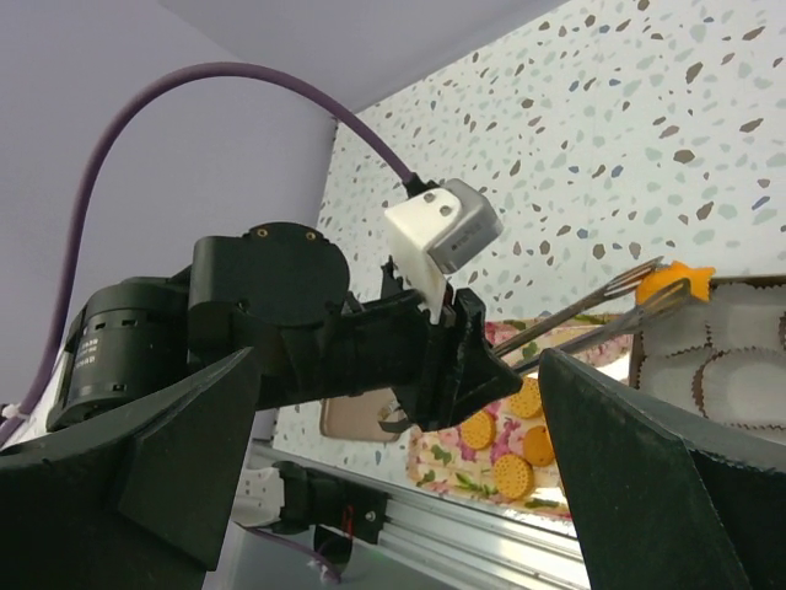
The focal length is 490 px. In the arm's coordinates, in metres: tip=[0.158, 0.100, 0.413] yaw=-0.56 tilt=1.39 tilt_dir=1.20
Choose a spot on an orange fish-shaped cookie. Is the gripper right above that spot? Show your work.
Orange fish-shaped cookie: at (678, 271)
Where the gripper would land: (735, 463)
Gap right in the picture ~ 0.017 m (as if seen from straight overhead; perspective puts the point's pixel left of the landing spot)
Gap up in the picture ~ 0.140 m
Picture right, in the arm's axes = (cos(yaw), sin(yaw)) = (cos(-0.56), sin(-0.56)) = (0.847, -0.531)
Picture up, in the arm's axes = (-sin(yaw), cos(yaw)) = (0.531, 0.847)
Move = gap right * picture right + gap up * picture up = 0.017 * (0.847, -0.531) + 0.140 * (0.531, 0.847) = (0.089, 0.110) m
Goal = tip + move = (0.158, 0.100) + (0.089, 0.110) = (0.247, 0.210) m
Length of the move = sqrt(0.089**2 + 0.110**2) = 0.141 m
Lined up (within 0.02 m)? 0.141 >= 0.02, so no
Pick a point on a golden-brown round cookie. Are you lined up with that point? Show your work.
Golden-brown round cookie: at (538, 451)
Where the gripper would land: (735, 463)
Gap right in the picture ~ -0.178 m
Gap up in the picture ~ 0.026 m
Picture right, in the arm's axes = (cos(yaw), sin(yaw)) = (cos(-0.56), sin(-0.56)) = (0.847, -0.531)
Picture up, in the arm's axes = (-sin(yaw), cos(yaw)) = (0.531, 0.847)
Move = gap right * picture right + gap up * picture up = -0.178 * (0.847, -0.531) + 0.026 * (0.531, 0.847) = (-0.137, 0.117) m
Goal = tip + move = (0.158, 0.100) + (-0.137, 0.117) = (0.021, 0.217) m
Length of the move = sqrt((-0.137)**2 + 0.117**2) = 0.180 m
Lined up (within 0.02 m)? 0.180 >= 0.02, so no
